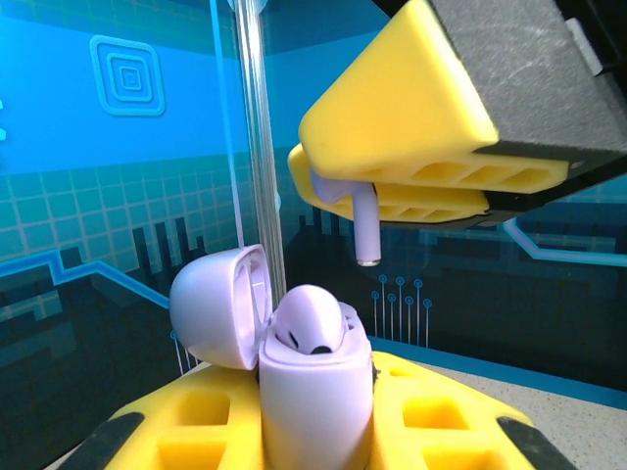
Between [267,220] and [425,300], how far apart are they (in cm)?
38.6

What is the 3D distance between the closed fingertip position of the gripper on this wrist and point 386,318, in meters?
0.741

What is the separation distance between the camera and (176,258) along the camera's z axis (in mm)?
705

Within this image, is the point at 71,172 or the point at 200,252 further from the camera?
the point at 200,252

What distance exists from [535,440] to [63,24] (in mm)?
682

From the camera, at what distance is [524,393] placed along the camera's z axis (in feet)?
1.974

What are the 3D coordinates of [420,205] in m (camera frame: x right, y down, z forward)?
(0.032, -0.009, 0.112)

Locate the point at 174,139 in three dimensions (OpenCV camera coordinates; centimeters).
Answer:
(-25.0, -17.1, 68.6)

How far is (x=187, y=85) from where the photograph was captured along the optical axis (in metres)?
0.701

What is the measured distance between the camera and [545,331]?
0.642 metres

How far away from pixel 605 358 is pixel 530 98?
0.712 meters

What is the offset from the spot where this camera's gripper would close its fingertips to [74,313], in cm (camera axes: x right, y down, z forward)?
(-35.3, 8.3, 46.4)

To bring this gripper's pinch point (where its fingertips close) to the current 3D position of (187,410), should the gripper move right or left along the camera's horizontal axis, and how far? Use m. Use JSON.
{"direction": "left", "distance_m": 0.024}

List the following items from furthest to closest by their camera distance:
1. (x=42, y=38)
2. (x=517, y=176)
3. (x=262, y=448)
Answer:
1. (x=42, y=38)
2. (x=517, y=176)
3. (x=262, y=448)

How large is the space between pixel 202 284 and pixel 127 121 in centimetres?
63.9

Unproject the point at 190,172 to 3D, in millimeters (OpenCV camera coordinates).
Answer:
(-232, -116, 719)

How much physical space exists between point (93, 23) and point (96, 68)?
2.45 inches

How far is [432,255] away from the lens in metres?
0.718

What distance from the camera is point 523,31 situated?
7.9cm

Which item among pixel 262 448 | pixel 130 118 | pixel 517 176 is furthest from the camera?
pixel 130 118

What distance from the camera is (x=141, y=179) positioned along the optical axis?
2.086 ft

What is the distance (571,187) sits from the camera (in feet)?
0.373

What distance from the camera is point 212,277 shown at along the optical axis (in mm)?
67

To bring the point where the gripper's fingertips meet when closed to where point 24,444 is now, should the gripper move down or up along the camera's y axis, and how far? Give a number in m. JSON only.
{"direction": "down", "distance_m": 0.249}

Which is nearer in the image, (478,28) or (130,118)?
(478,28)

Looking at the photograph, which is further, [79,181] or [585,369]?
[585,369]

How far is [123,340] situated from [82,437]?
14.8cm
